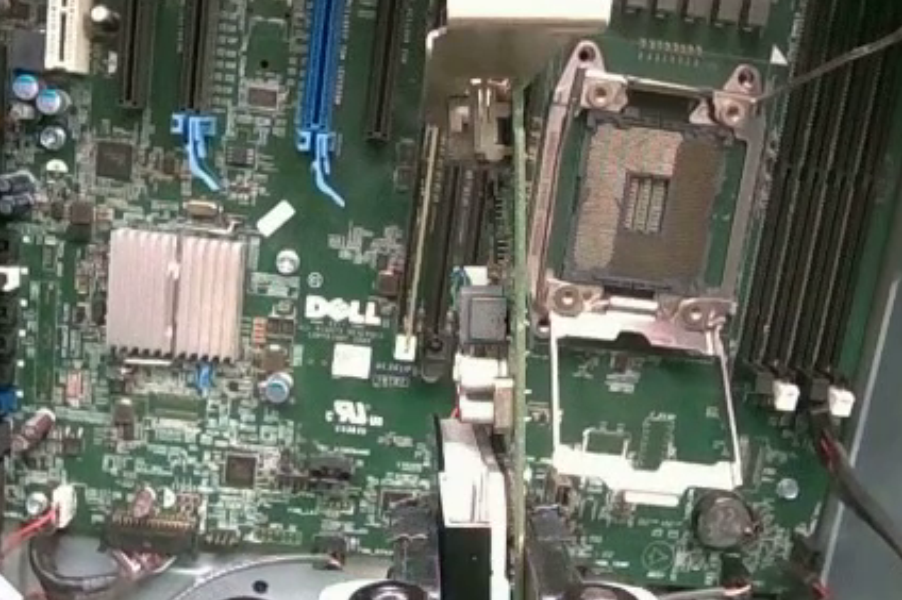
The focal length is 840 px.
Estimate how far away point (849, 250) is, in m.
0.30
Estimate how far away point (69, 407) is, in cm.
29.7
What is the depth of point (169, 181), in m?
0.28
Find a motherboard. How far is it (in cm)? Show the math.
Pixel: (422, 164)
Endpoints: (4, 141), (894, 185)
Span in pixels = √((894 − 4)² + (185 − 141)²) = 891 px
Actual span ≈ 30.8 cm
Depth = focal length × actual span / span in pixels = 840 × 30.8 / 891 = 29.0 cm
